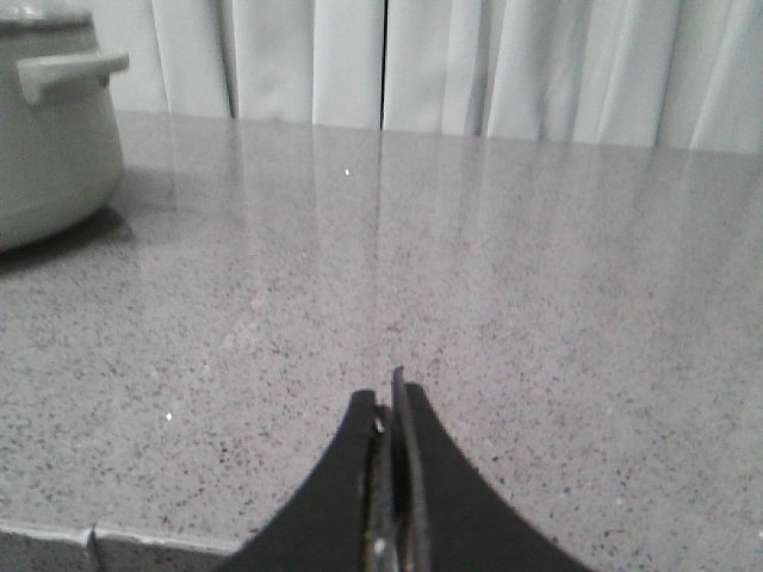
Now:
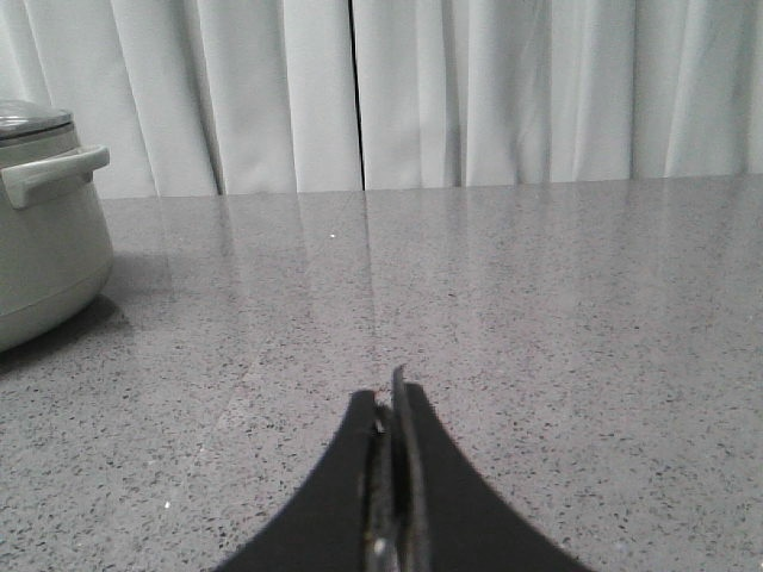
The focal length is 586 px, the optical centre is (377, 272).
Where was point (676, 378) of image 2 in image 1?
[687, 347]
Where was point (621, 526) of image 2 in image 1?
[623, 482]
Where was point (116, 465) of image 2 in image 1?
[118, 373]
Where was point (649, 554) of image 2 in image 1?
[648, 512]
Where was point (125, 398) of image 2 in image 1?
[130, 309]
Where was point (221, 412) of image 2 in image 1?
[226, 333]
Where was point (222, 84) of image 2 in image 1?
[245, 0]
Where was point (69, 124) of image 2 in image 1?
[89, 24]
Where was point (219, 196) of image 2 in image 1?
[233, 119]
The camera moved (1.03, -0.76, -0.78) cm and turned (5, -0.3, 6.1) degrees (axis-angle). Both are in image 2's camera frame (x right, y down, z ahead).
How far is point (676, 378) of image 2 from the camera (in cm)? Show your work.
Same point in image 1: (687, 347)
Lens distortion: small
With the camera's turn undone = (687, 347) rotated by (-5, 0.3, -6.1) degrees = (704, 366)
Shift in x = 704 - 676 = 28 px
Pixels from centre = 704 - 377 = 327 px
Depth = (focal length * move right - pixels from centre * move ahead) / shift = (586 * 1.03 - 327 * (-0.78)) / 28 = (603.58 - (-255.06)) / 28 = 858.64 / 28 = 30.7 cm
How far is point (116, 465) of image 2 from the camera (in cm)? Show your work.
Same point in image 1: (118, 373)
Lens distortion: small
With the camera's turn undone = (118, 373) rotated by (-5, 0.3, -6.1) degrees = (131, 454)
Shift in x = 131 - 116 = 15 px
Pixels from centre = 131 - 377 = -246 px
Depth = (focal length * move right - pixels from centre * move ahead) / shift = (586 * 1.03 - (-246) * (-0.78)) / 15 = (603.58 - 191.88) / 15 = 411.7 / 15 = 27.4 cm
